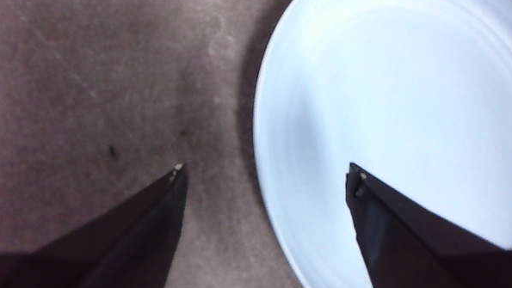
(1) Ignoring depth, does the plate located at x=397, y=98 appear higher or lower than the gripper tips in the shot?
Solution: higher
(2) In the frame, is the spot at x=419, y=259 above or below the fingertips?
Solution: below
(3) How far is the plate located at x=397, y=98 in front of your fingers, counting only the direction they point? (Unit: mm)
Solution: 88 mm
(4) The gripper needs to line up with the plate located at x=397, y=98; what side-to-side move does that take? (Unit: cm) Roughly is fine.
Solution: right: 7 cm
